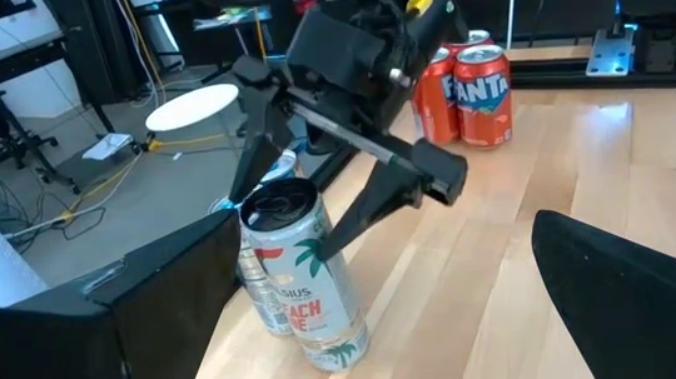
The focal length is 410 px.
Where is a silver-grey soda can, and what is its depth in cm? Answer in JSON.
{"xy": [287, 228], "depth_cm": 25.7}
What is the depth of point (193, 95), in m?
2.098
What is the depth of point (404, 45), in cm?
23.5
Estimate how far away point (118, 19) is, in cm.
433.7
